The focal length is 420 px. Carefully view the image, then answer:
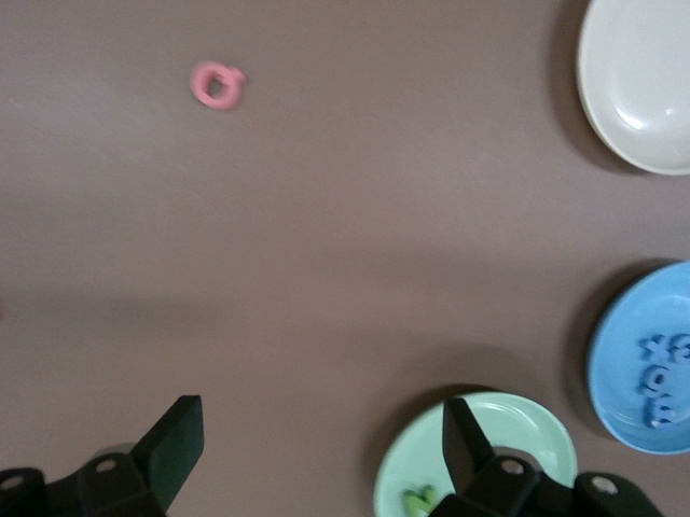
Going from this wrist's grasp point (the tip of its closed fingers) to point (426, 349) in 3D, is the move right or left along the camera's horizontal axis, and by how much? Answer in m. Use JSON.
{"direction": "right", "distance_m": 0.083}

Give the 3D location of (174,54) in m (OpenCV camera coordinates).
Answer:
(-0.134, -0.161, 0.319)

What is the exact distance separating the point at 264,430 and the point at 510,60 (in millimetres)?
393

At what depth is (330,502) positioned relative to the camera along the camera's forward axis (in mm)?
406

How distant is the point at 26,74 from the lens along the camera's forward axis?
30.9 cm

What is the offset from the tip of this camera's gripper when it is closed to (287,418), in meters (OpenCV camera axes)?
(-0.046, 0.081, 0.220)

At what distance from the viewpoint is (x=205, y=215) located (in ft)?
1.126

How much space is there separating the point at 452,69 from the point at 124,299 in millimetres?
336

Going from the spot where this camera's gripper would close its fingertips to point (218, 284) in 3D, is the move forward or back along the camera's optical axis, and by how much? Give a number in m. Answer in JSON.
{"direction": "forward", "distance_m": 0.190}

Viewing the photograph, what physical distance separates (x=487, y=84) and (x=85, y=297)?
15.06 inches

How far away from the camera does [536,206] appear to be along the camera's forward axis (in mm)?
381

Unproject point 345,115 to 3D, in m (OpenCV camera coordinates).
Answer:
(-0.002, -0.122, 0.345)

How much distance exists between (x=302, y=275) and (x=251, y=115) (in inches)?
5.41

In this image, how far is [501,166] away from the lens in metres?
0.370

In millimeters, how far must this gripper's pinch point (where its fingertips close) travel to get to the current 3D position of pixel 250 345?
217

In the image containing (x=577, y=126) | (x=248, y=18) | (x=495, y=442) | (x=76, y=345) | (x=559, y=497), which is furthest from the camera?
(x=495, y=442)

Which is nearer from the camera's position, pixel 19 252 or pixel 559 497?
pixel 559 497

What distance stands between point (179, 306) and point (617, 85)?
0.424 metres

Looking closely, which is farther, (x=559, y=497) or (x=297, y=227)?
(x=297, y=227)

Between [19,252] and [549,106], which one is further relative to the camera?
[549,106]

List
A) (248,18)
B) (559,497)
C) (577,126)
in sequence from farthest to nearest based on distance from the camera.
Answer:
1. (577,126)
2. (248,18)
3. (559,497)

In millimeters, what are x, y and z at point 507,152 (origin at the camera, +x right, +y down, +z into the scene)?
(141, -98, 369)

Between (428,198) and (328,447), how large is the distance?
0.250 metres

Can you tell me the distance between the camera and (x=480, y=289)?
38.8cm

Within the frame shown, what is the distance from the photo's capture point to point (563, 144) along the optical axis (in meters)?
0.375

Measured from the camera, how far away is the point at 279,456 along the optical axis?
1.278ft

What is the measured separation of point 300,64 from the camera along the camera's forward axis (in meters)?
0.333
